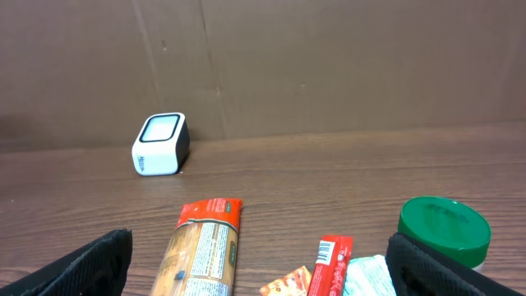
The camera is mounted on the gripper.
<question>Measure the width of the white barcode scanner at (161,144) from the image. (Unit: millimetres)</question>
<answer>The white barcode scanner at (161,144): about 114 mm.</answer>
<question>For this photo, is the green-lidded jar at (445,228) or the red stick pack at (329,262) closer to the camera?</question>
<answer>That would be the green-lidded jar.</answer>
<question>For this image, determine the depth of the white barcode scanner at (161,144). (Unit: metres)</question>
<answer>Maybe 0.511 m.</answer>
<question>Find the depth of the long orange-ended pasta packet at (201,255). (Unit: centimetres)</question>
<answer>It's about 28.6 cm away.</answer>
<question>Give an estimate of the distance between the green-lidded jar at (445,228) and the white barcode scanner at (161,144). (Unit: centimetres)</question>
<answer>Somewhere around 45.7 cm.</answer>
